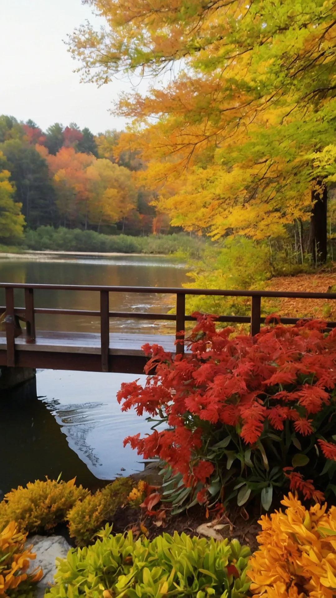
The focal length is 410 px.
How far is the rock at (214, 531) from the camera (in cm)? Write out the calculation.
Edges: (198, 526), (225, 528)
Actual size ≈ 14.0 cm
Apparent size = √((225 − 198)² + (528 − 526)²) = 27 px
Depth = focal length × actual size / apparent size = 410 × 14.0 / 27 = 212.6 cm
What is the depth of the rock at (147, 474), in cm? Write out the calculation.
Edges: (130, 476), (162, 476)
Actual size ≈ 24.4 cm
Apparent size = 162 − 130 = 32 px
Depth = focal length × actual size / apparent size = 410 × 24.4 / 32 = 312.6 cm
